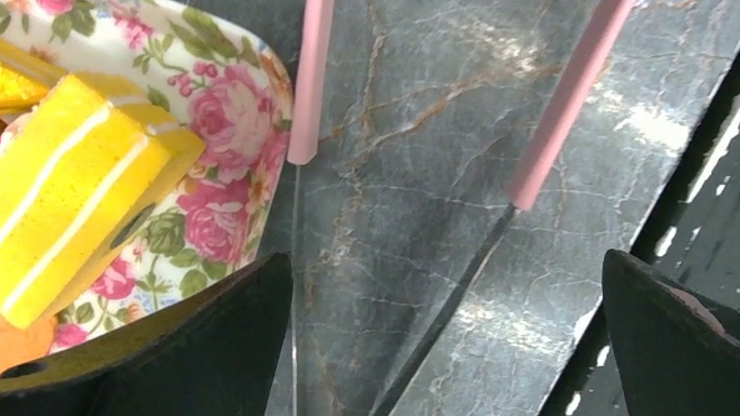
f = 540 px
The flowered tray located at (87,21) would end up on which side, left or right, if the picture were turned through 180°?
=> right
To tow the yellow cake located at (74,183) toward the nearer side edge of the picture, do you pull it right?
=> no
